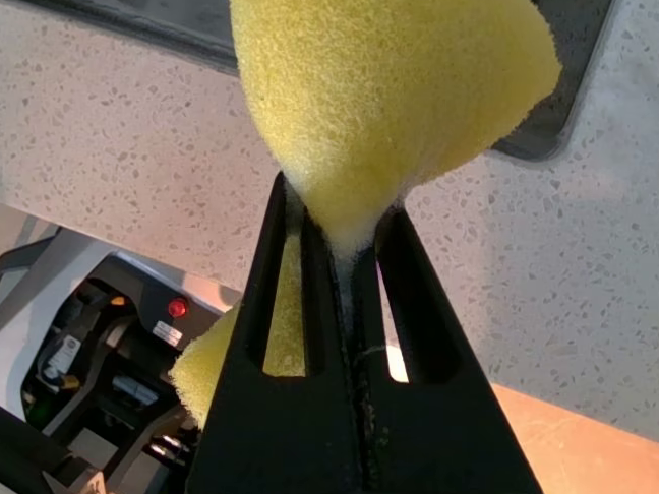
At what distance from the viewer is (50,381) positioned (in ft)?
3.496

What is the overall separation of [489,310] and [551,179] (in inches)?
2.62

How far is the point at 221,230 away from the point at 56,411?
871 mm

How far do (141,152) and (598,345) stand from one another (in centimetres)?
23.5

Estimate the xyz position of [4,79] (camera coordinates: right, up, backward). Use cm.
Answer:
(-16.8, 8.6, -31.9)

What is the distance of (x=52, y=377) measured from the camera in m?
1.066

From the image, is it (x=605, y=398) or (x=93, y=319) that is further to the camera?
(x=93, y=319)

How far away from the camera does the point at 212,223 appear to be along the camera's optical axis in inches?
12.61

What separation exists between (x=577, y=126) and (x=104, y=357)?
0.916 meters

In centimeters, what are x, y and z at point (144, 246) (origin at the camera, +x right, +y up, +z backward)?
(-9.5, 0.0, -32.6)

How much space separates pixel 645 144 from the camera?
0.299 meters

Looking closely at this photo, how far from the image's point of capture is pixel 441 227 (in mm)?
312

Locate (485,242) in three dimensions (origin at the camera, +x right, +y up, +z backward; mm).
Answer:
(71, 2, -312)

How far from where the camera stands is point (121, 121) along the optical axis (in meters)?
0.316

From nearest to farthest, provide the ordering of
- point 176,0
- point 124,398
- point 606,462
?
1. point 176,0
2. point 124,398
3. point 606,462

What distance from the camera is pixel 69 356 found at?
3.477 feet

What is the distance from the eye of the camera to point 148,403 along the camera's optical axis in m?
1.037

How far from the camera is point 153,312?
102.9 cm

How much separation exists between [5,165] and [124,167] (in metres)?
0.066

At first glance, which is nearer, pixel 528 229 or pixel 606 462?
pixel 528 229

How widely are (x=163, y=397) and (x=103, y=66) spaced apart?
2.709 ft

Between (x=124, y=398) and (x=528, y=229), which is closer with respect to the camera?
(x=528, y=229)

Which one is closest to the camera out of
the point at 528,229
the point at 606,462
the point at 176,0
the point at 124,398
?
the point at 528,229
